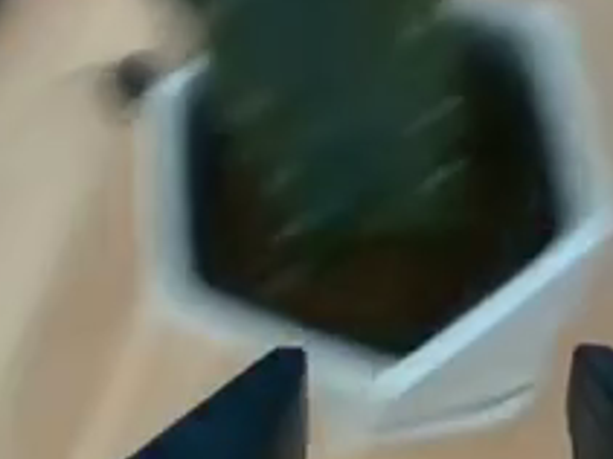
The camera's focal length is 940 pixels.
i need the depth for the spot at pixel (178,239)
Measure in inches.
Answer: 11.2 in
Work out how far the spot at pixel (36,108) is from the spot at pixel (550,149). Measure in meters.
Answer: 0.289 m
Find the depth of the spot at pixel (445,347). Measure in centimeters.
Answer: 25.1 cm
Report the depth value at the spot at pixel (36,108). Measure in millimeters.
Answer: 473 mm
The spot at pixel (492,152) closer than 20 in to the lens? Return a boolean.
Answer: true
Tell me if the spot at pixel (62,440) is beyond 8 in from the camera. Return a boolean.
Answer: true
